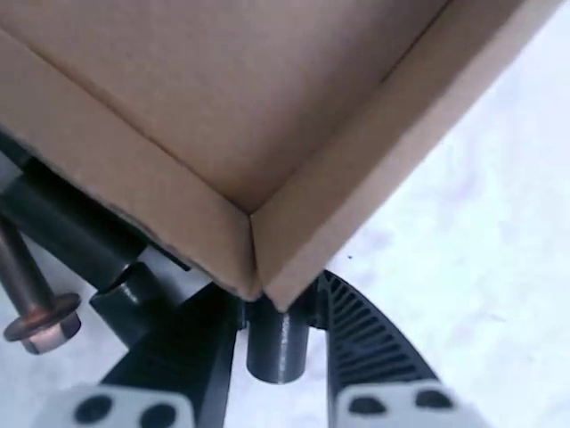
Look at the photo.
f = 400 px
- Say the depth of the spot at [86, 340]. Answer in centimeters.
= 13.5
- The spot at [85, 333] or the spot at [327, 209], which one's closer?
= spot at [327, 209]
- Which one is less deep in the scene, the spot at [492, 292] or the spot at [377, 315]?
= spot at [377, 315]
